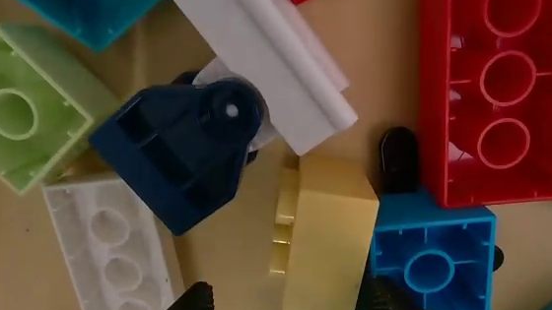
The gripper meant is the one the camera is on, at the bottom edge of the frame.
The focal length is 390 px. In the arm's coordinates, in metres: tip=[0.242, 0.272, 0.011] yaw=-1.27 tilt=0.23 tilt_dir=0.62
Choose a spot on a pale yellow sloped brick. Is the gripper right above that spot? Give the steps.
Pale yellow sloped brick: at (333, 240)
Where the gripper would land: (291, 278)
Offset right in the picture ≈ 0.011 m
Offset up in the picture ≈ 0.012 m
Picture right, in the arm's axes = (cos(yaw), sin(yaw)) = (cos(-1.27), sin(-1.27)) = (0.296, -0.955)
Picture up, in the arm's axes = (-sin(yaw), cos(yaw)) = (0.955, 0.296)
Move = offset right * picture right + offset up * picture up = 0.011 * (0.296, -0.955) + 0.012 * (0.955, 0.296) = (0.015, -0.007) m
Goal = tip + move = (0.242, 0.272) + (0.015, -0.007) = (0.257, 0.265) m
Distance to move = sqrt(0.015^2 + (-0.007)^2) = 0.017 m
Lined up (within 0.02 m)? 0.017 < 0.02, so yes
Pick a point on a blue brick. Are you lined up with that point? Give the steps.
Blue brick: at (431, 267)
Where the gripper would land: (291, 278)
Offset right in the picture ≈ 0.041 m
Offset up in the picture ≈ -0.001 m
Picture right, in the arm's axes = (cos(yaw), sin(yaw)) = (cos(-1.27), sin(-1.27)) = (0.296, -0.955)
Picture up, in the arm's axes = (-sin(yaw), cos(yaw)) = (0.955, 0.296)
Move = offset right * picture right + offset up * picture up = 0.041 * (0.296, -0.955) + (-0.001) * (0.955, 0.296) = (0.011, -0.039) m
Goal = tip + move = (0.242, 0.272) + (0.011, -0.039) = (0.253, 0.233) m
Distance to move = sqrt(0.011^2 + (-0.039)^2) = 0.041 m
Lined up (within 0.02 m)? 0.041 >= 0.02, so no
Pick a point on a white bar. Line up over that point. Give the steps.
White bar: at (248, 31)
Where the gripper would land: (291, 278)
Offset right in the picture ≈ -0.008 m
Offset up in the picture ≈ 0.063 m
Picture right, in the arm's axes = (cos(yaw), sin(yaw)) = (cos(-1.27), sin(-1.27)) = (0.296, -0.955)
Picture up, in the arm's axes = (-sin(yaw), cos(yaw)) = (0.955, 0.296)
Move = offset right * picture right + offset up * picture up = -0.008 * (0.296, -0.955) + 0.063 * (0.955, 0.296) = (0.058, 0.026) m
Goal = tip + move = (0.242, 0.272) + (0.058, 0.026) = (0.300, 0.298) m
Distance to move = sqrt(0.058^2 + 0.026^2) = 0.064 m
Lined up before moving (within 0.02 m)? 0.064 >= 0.02, so no
